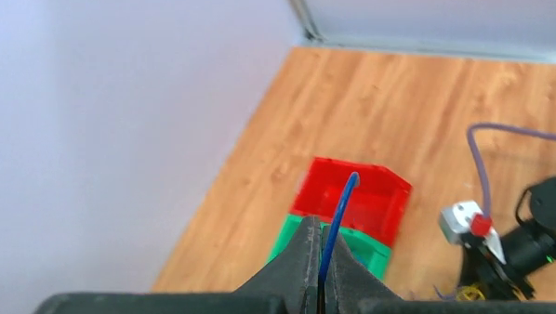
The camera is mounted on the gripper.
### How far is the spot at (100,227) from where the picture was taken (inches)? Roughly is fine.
I'd say 29in.

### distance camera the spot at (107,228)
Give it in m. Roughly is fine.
About 0.74m from the camera.

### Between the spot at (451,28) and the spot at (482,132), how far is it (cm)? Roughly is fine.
Roughly 29cm in a straight line.

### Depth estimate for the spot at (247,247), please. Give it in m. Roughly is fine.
0.79m or so.

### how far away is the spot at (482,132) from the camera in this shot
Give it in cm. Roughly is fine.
71cm, roughly.

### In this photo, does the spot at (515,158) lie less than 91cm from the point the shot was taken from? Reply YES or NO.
YES

